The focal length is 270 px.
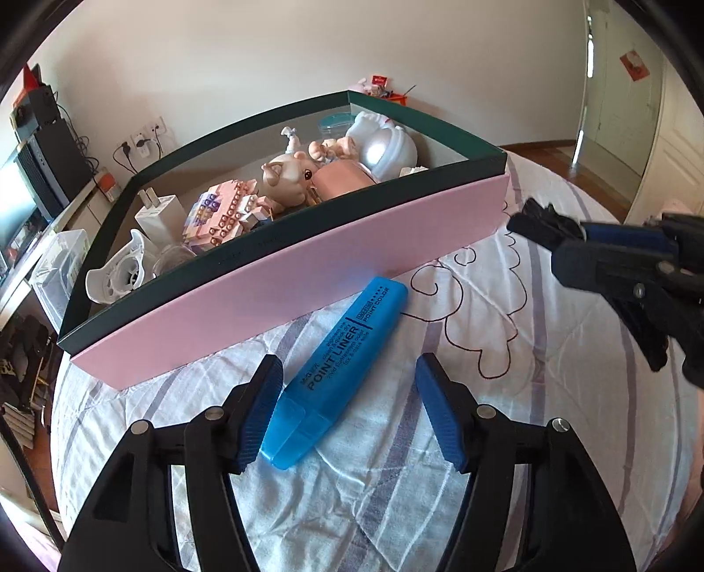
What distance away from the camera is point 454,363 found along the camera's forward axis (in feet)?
0.367

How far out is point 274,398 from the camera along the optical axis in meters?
0.098

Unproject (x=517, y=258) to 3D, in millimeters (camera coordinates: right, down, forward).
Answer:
(103, -19, 140)

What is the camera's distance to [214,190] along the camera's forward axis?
0.507 feet

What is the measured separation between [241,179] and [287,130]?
0.349ft

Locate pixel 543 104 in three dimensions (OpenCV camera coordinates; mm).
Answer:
(1628, -1538, 1384)

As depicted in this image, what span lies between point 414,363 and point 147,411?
0.149 metres

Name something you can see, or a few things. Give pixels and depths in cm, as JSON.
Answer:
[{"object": "pig figurine", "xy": [286, 176], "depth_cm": 16.7}, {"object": "white charger plug", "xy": [159, 216], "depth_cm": 14.4}, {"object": "pink block model", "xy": [225, 211], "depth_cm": 13.8}, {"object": "bed", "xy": [506, 396], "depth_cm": 9.7}, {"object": "box", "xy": [308, 282], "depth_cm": 12.5}, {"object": "blue highlighter", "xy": [339, 365], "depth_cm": 10.9}]

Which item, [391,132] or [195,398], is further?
[391,132]

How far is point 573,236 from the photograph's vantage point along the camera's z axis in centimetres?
8.1

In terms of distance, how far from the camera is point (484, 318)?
0.400 feet

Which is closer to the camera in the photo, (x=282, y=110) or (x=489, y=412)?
(x=489, y=412)

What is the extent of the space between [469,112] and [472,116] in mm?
49

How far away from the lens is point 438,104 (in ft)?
4.054

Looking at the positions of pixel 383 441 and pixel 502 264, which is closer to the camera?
pixel 383 441

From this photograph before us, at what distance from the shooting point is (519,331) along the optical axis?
11.3 cm

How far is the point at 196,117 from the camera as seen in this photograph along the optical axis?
0.866m

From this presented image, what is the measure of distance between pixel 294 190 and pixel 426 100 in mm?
1501
